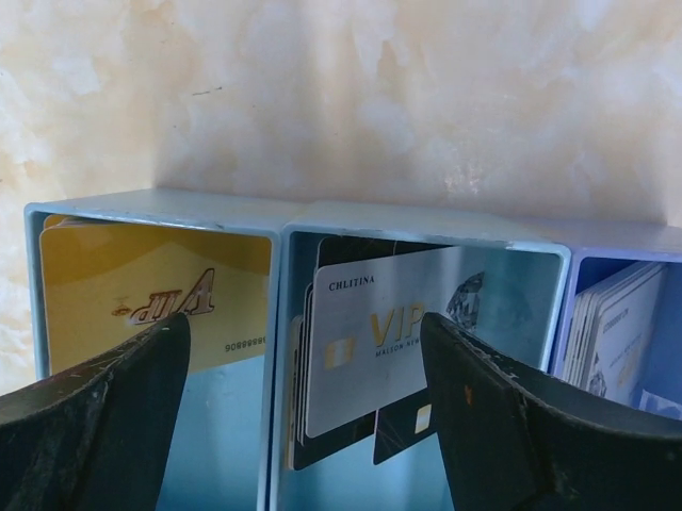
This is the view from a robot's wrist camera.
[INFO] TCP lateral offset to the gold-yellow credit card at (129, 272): Left by 2.0 inches
